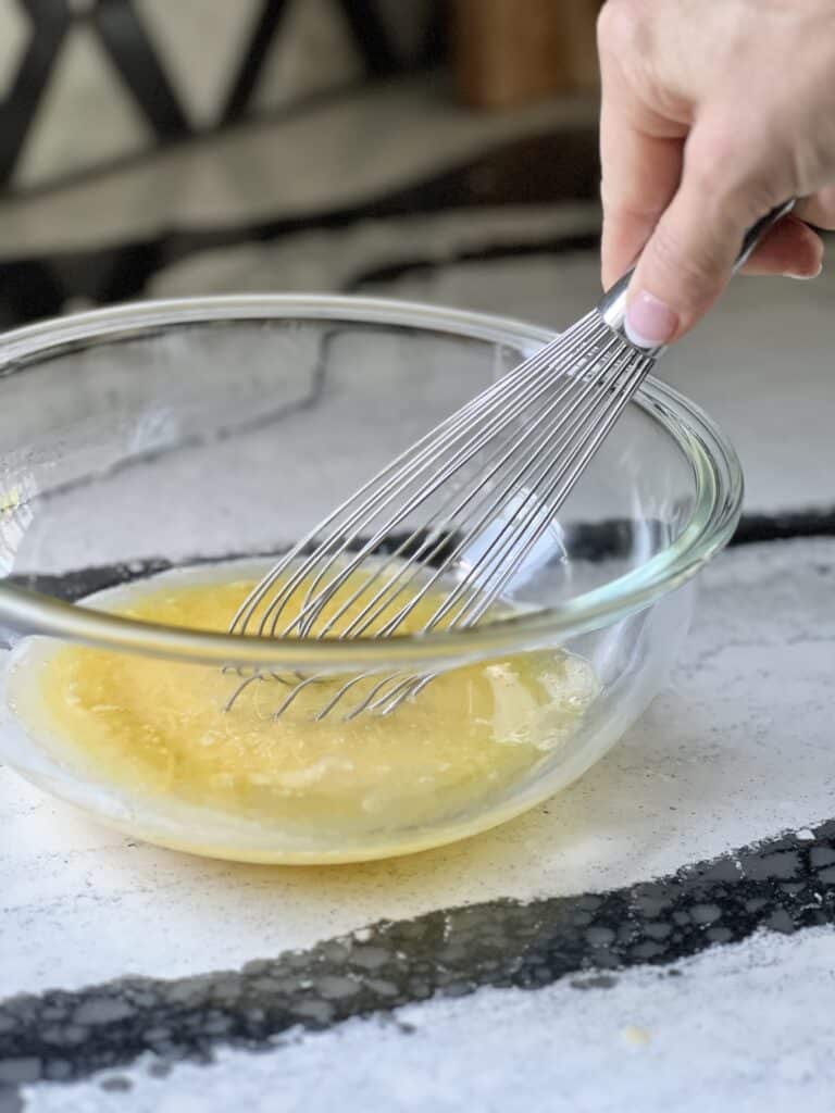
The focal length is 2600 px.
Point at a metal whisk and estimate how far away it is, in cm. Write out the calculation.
Position in the image: (455, 510)
Opposite edges: (227, 705), (793, 202)
Span in pixels = sqrt((793 - 227)^2 + (705 - 202)^2) = 757 px
Actual span ≈ 19.0 cm
Depth = focal length * actual span / span in pixels = 2600 * 19.0 / 757 = 65.3 cm
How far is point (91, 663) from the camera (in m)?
0.65
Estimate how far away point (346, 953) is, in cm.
59.2
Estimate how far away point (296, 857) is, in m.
0.60
